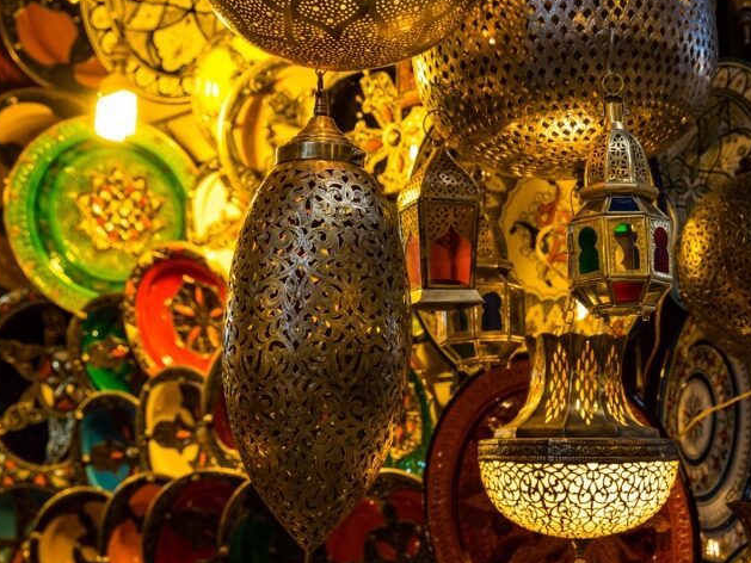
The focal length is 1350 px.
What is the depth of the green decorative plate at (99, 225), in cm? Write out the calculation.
Edges: (77, 116), (77, 313)
Physical size ≈ 28.7 cm
Apparent size = 313 − 116 = 197 px
Depth = focal length × physical size / apparent size = 1350 × 28.7 / 197 = 196.7 cm
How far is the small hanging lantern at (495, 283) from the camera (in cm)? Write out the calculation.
Edges: (500, 229), (442, 352)
Physical size ≈ 10.4 cm
Apparent size = √((500 − 442)² + (352 − 229)²) = 136 px
Depth = focal length × physical size / apparent size = 1350 × 10.4 / 136 = 103.2 cm
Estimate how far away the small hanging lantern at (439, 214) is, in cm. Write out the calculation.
Edges: (432, 139), (432, 308)
Physical size ≈ 12.0 cm
Apparent size = 308 − 139 = 169 px
Depth = focal length × physical size / apparent size = 1350 × 12.0 / 169 = 95.9 cm
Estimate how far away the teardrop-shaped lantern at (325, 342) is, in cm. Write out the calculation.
Edges: (319, 76), (319, 543)
Physical size ≈ 28.5 cm
Apparent size = 543 − 76 = 467 px
Depth = focal length × physical size / apparent size = 1350 × 28.5 / 467 = 82.4 cm
